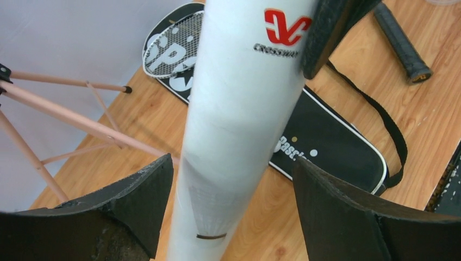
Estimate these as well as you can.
**Question:** What distance along the pointing axis separates the jaws from the bag strap seen at (394, 179)? Use a full sentence.
**Answer:** Projected onto the approach axis, the distance from the fingertips to the bag strap seen at (394, 179) comes to 59 mm.

**Question:** need to line the fingers up with the bag strap seen at (394, 179), which way, left or right? Use a full sentence.
**Answer:** With respect to the fingers, the bag strap seen at (394, 179) is located on the right.

**Question:** How big is the gap between the gripper tips and the long white tube seen at (248, 79)? Use a full sentence.
**Answer:** The distance separating the long white tube seen at (248, 79) from the fingertips is 63 mm.

